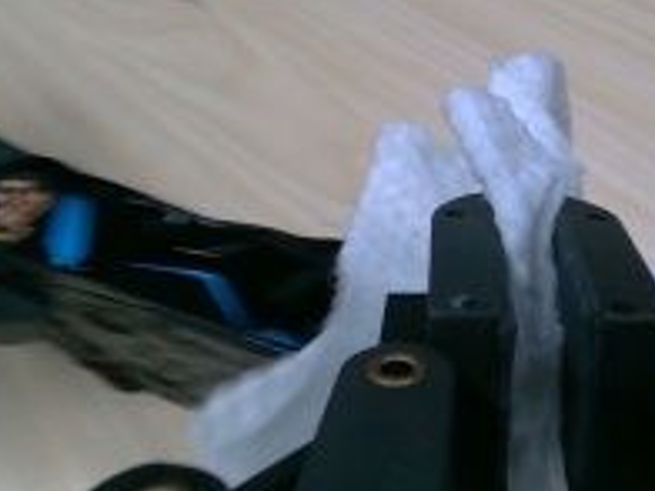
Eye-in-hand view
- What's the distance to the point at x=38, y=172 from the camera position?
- roughly 0.17 m
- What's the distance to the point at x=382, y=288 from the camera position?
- roughly 0.12 m
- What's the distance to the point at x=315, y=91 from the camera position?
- roughly 0.26 m
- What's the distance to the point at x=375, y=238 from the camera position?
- roughly 0.13 m
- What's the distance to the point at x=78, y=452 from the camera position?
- roughly 0.20 m
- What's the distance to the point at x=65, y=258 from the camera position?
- roughly 0.15 m
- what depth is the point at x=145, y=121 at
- roughly 0.27 m
